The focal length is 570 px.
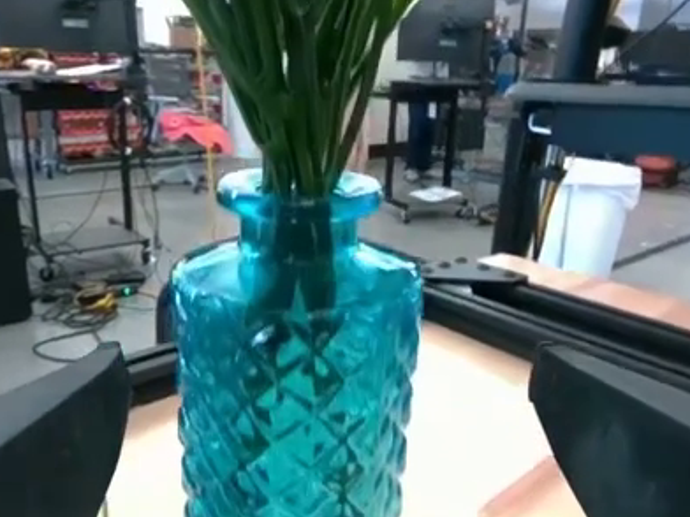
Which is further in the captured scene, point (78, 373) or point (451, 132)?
point (451, 132)

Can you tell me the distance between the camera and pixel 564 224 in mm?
2843

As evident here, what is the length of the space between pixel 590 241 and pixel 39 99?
269.4 cm

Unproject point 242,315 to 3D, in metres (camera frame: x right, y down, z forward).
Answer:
(-0.020, 0.011, 0.109)

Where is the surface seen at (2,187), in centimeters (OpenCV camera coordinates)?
(-134.5, -28.2, 210.6)

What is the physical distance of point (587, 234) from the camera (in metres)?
2.82

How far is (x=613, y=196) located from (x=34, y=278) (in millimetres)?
2775

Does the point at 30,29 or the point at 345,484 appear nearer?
the point at 345,484

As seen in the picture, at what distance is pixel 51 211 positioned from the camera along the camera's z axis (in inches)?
134.48

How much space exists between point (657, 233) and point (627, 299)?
402.4 cm

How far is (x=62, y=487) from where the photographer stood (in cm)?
7.5

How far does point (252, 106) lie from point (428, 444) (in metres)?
0.18

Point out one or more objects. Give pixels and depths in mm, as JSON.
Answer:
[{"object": "blue vase", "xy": [298, 407], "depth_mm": 114}]

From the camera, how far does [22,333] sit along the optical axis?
213.6cm

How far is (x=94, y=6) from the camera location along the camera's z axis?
259.3cm

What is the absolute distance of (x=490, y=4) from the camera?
3695mm

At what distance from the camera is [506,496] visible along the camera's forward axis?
0.719ft

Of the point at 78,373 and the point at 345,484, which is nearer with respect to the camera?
the point at 78,373
